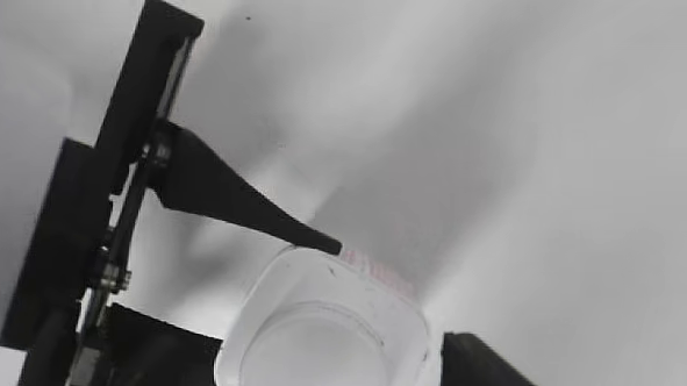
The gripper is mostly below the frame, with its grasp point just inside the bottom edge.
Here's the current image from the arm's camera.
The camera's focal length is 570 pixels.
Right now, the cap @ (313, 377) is 2.8 centimeters from the gripper tips.
